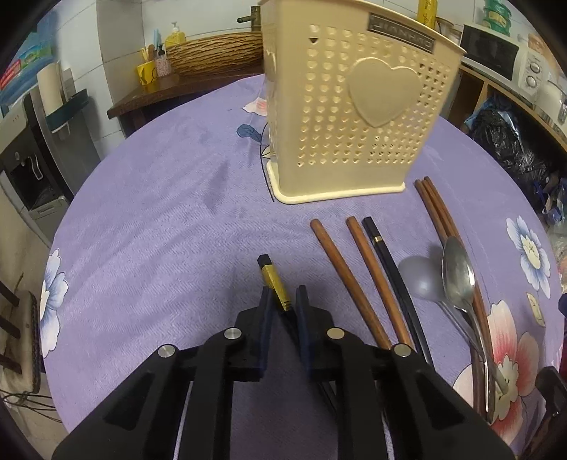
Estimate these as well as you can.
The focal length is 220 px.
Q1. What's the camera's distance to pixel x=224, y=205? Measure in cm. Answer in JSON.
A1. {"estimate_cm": 17.0}

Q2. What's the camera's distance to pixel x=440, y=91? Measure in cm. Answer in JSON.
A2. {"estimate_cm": 10.0}

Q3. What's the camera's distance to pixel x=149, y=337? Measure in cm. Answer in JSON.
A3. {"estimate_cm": 10.7}

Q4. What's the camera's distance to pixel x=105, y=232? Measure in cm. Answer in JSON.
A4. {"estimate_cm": 15.1}

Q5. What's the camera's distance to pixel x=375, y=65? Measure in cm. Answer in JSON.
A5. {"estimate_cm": 8.6}

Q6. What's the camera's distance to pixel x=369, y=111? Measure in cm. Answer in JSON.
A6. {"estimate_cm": 11.5}

